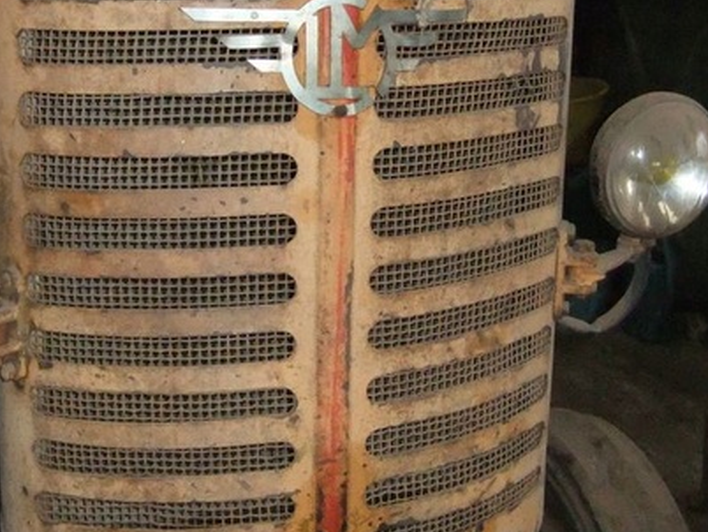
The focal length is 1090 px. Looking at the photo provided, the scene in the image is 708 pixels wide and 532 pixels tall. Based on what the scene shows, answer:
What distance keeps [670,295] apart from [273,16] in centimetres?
367

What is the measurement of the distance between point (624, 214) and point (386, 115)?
1.90 ft

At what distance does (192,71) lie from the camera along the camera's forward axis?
1.50 meters

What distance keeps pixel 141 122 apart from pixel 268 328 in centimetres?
35

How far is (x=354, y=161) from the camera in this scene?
1.56 metres

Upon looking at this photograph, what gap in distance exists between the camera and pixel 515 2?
5.53 ft

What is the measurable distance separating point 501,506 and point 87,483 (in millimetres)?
702

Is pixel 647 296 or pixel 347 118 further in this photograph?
pixel 647 296

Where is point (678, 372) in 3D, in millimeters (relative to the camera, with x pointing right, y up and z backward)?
(1369, -446, -4600)

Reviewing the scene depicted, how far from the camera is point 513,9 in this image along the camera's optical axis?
1687 millimetres

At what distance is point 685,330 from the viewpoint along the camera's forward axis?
16.2 feet

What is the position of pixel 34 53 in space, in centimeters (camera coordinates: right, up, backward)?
(-46, 31, -155)

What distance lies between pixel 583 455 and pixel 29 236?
3.97ft

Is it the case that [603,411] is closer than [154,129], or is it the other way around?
[154,129]

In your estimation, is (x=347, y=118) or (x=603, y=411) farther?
(x=603, y=411)

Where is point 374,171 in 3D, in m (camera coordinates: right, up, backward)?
(0.03, 0.14, -1.58)

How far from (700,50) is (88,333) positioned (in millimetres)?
3849

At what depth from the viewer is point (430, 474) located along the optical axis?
1804 mm

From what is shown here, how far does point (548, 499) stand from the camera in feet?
7.54

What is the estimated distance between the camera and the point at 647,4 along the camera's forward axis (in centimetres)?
482

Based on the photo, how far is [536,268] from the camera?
187 centimetres
